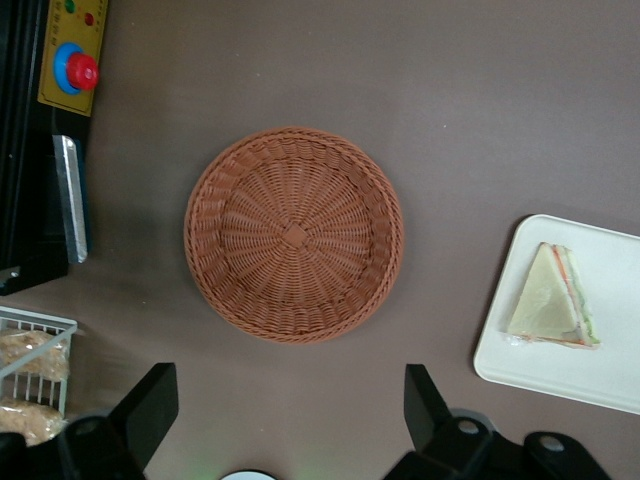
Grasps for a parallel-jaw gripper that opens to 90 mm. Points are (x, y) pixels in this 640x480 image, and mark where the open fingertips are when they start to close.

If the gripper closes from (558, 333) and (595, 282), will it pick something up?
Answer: No

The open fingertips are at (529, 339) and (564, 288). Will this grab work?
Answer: No

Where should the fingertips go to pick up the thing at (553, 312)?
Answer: [[560, 352], [591, 300]]

